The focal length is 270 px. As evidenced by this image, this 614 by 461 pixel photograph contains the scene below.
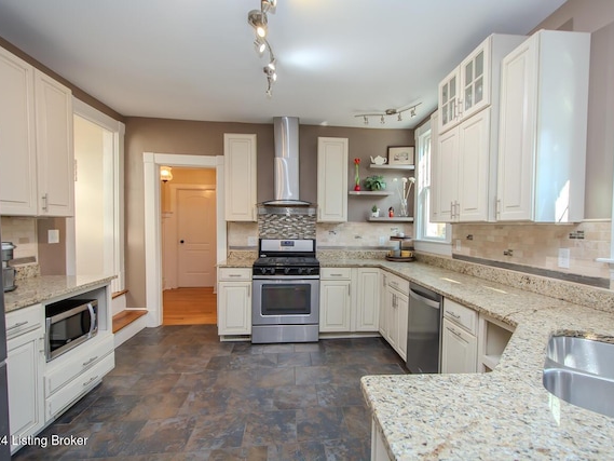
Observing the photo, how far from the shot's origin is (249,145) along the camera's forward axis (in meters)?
3.22

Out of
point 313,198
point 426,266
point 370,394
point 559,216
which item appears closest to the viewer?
point 370,394

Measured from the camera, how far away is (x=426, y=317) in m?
2.02

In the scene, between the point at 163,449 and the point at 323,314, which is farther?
the point at 323,314

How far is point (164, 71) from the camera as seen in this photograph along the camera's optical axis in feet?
7.70

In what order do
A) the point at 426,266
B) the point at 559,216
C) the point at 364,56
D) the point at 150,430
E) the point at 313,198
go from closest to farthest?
the point at 559,216 < the point at 150,430 < the point at 364,56 < the point at 426,266 < the point at 313,198

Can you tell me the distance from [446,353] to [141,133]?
3937mm

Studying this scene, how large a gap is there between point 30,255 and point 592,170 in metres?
3.91

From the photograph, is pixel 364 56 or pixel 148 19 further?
pixel 364 56

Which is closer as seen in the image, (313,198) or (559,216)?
(559,216)

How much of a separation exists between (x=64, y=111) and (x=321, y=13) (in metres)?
2.10

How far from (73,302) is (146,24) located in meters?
2.01

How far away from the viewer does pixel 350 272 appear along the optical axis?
307 centimetres

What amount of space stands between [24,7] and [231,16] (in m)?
1.25

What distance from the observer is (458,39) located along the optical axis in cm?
187

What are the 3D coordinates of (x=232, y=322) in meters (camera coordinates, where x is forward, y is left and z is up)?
(3.00, 0.82, -1.02)

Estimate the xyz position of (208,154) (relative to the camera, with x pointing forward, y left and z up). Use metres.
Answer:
(3.44, 1.24, 0.96)

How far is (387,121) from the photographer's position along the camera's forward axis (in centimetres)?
332

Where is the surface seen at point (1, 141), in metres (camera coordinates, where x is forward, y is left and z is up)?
(1.71, 1.89, 0.55)

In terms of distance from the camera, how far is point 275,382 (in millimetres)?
2247

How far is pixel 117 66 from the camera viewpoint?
2292mm

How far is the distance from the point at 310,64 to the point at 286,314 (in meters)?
2.43

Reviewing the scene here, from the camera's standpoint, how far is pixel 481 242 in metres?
2.28
